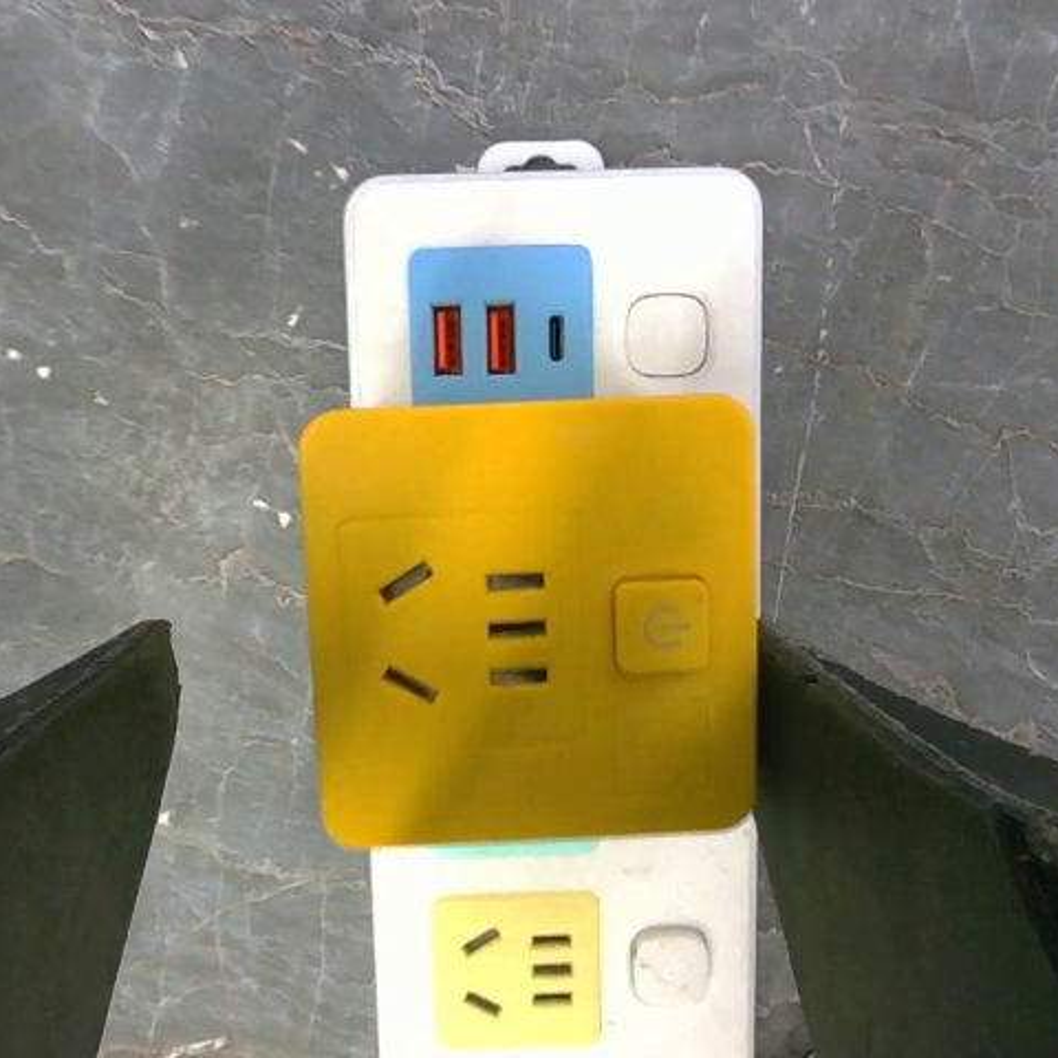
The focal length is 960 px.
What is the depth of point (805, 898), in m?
0.116
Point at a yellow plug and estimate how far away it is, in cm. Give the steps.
Pixel: (534, 552)
Endpoints: (312, 630), (755, 612)
Size in pixels = sqrt((755 - 312)**2 + (630 - 612)**2) = 443 px
Physical size ~ 5.7 cm
Depth = focal length * physical size / size in pixels = 960 * 5.7 / 443 = 12.4 cm
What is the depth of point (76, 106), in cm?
20.0
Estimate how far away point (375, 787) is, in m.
0.126
